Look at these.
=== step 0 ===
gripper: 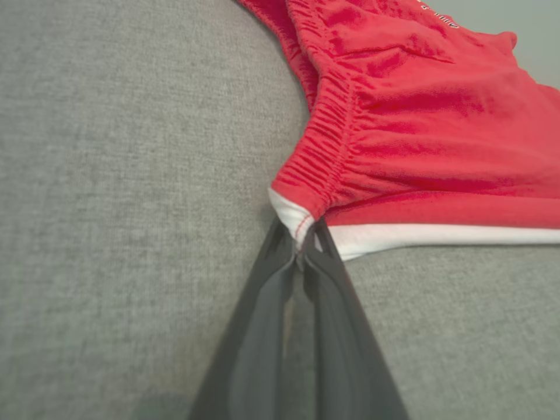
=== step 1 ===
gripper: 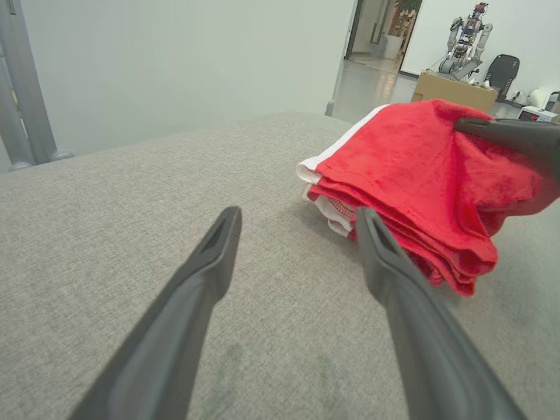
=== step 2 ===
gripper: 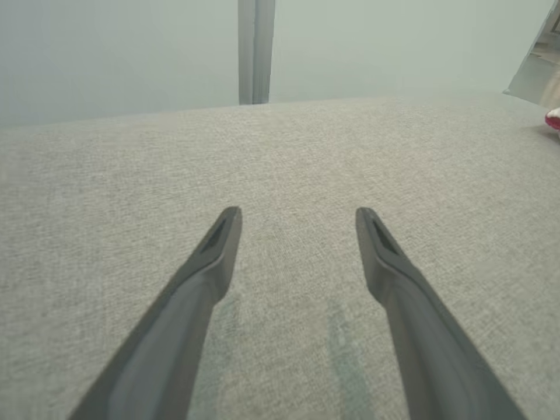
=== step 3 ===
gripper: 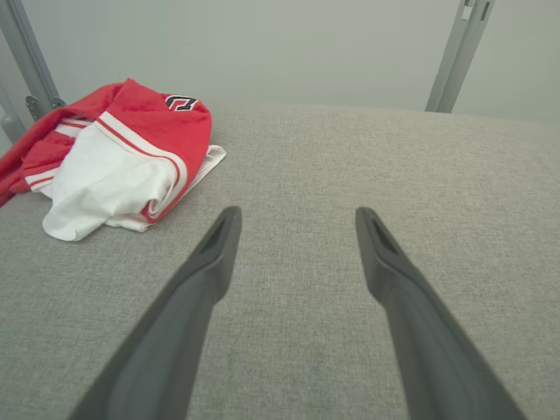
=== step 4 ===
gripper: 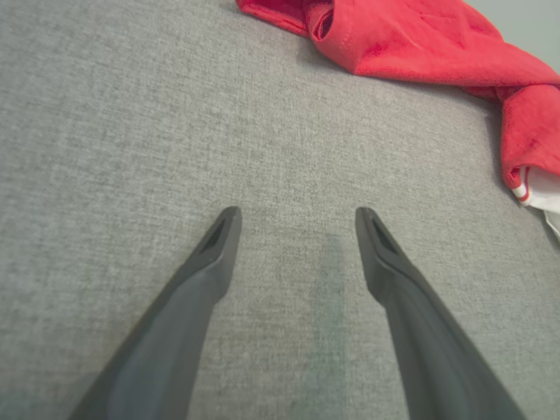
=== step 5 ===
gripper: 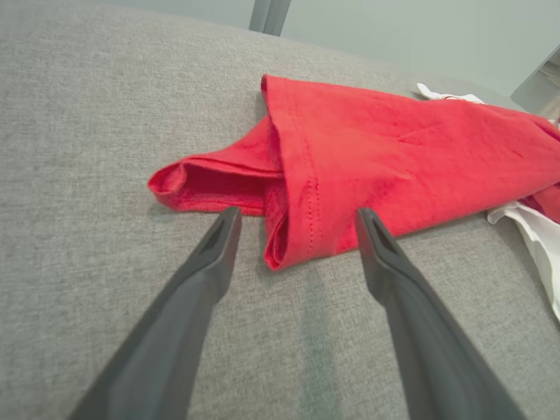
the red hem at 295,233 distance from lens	113 millimetres
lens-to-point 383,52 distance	702 millimetres
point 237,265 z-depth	120 millimetres
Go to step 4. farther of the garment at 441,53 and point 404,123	the garment at 441,53
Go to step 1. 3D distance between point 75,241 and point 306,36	933 millimetres
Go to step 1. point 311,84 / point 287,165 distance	815 millimetres
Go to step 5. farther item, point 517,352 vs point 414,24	point 414,24
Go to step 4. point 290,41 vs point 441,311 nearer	point 441,311
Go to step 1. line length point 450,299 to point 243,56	757 millimetres
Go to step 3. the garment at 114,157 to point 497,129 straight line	463 millimetres
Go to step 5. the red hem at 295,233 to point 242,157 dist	46 millimetres
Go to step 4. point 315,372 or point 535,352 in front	point 315,372
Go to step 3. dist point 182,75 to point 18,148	493 millimetres
